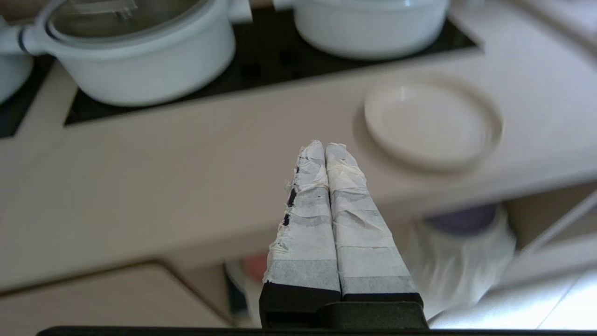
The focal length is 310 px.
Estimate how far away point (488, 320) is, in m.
1.079
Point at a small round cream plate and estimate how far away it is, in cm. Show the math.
Pixel: (432, 118)
Opposite edges: (365, 105), (500, 137)
Apparent size = √((500 - 365)² + (137 - 105)²) = 139 px
True size ≈ 20.8 cm
Distance from the camera = focal length × true size / apparent size = 310 × 20.8 / 139 = 46.4 cm
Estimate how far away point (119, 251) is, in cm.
37.7
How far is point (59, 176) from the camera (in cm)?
46.2
